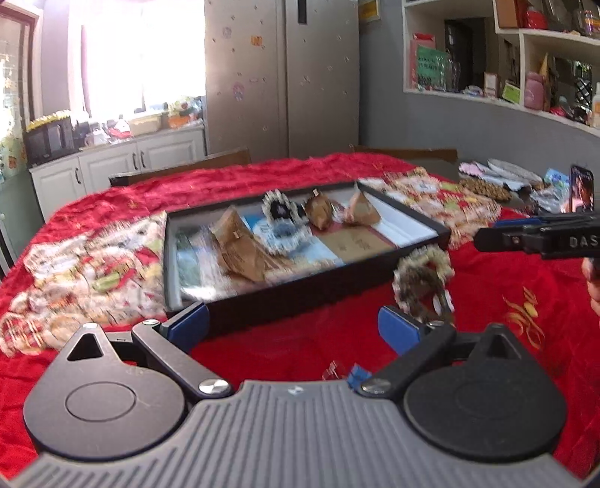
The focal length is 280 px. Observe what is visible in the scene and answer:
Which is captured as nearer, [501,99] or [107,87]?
[501,99]

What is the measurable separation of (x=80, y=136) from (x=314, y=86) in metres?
1.63

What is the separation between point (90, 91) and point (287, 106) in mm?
1681

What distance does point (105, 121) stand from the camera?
5.166 feet

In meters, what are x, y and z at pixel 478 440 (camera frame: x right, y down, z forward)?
(0.036, 0.040, 0.035)

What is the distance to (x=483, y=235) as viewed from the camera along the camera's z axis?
0.18 metres

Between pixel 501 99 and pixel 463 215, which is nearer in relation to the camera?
pixel 463 215

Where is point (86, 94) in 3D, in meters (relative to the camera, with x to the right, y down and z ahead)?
(-1.700, -1.159, 1.543)

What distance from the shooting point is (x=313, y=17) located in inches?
47.43

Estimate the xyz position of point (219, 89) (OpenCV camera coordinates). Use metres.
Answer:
(-0.396, -0.771, 1.258)

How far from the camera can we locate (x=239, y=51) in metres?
1.19

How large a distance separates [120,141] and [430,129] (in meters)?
1.84

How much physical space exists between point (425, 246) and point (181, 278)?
26.9 centimetres

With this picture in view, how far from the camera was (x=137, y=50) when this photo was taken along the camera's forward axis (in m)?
1.56

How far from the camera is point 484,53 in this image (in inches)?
56.94

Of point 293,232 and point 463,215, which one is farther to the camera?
point 463,215

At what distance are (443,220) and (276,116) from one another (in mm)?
1245

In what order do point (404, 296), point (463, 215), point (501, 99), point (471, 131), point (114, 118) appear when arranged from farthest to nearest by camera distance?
point (114, 118)
point (471, 131)
point (501, 99)
point (463, 215)
point (404, 296)

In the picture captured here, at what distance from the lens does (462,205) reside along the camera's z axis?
0.47 metres

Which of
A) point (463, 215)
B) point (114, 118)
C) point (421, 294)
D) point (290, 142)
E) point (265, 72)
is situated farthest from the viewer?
point (114, 118)

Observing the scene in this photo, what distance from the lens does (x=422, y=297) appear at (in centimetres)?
25.1

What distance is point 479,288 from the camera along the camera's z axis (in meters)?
0.26

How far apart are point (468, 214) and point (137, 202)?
0.64 metres
